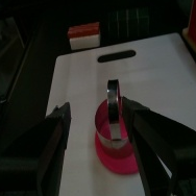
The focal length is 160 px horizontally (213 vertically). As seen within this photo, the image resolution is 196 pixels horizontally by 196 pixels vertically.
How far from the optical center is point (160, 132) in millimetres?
89

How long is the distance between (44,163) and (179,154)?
62 mm

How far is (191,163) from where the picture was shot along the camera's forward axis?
7.4cm

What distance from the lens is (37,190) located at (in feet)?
0.23

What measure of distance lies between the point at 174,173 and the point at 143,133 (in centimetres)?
3.2

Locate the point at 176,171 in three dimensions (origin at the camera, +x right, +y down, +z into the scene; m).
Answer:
(0.034, 0.024, 0.074)

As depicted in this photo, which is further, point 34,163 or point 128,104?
point 128,104

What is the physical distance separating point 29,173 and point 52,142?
0.075 ft

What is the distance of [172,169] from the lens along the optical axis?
77mm

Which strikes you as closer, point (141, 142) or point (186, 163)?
point (186, 163)

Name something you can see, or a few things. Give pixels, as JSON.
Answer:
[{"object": "cutter", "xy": [112, 124]}]

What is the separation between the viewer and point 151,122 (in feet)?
0.33

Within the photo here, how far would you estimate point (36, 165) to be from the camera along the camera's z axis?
7.0cm

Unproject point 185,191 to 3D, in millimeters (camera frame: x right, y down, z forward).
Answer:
(37, 29, 72)

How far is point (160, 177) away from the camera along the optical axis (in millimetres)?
108

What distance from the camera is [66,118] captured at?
12.6cm

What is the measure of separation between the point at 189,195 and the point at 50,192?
0.248 ft
